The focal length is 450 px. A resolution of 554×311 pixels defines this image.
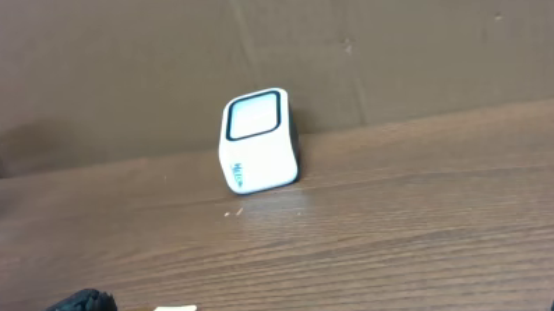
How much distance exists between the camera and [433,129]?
56.8 centimetres

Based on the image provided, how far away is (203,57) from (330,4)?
215 millimetres

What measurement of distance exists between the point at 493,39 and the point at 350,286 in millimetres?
360

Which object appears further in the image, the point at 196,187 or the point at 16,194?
the point at 16,194

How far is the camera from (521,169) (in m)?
0.428

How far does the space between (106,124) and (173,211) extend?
0.316 m

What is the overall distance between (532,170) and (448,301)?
0.186m

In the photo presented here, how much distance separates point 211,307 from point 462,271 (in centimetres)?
21.4

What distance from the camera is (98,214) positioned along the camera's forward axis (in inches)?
26.22

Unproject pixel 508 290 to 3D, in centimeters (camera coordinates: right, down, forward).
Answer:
(16.6, 9.7, 30.6)

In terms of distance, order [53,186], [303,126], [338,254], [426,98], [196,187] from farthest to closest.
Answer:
[53,186]
[303,126]
[196,187]
[426,98]
[338,254]

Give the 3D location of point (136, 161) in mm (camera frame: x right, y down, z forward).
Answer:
(-240, 9, 821)

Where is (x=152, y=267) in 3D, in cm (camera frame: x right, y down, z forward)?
(-12.8, 11.7, 49.4)

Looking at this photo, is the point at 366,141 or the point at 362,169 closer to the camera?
the point at 362,169

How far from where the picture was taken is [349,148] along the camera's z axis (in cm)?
59.7

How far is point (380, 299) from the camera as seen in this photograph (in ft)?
1.126

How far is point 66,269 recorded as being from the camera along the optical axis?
550 millimetres

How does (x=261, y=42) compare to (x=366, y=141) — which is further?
(x=261, y=42)

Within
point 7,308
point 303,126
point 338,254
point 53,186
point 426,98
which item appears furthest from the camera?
point 53,186

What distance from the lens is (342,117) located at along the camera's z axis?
2.145 ft

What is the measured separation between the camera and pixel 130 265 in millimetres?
512

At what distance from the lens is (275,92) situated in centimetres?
60.2

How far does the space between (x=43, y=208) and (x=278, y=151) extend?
0.429 meters
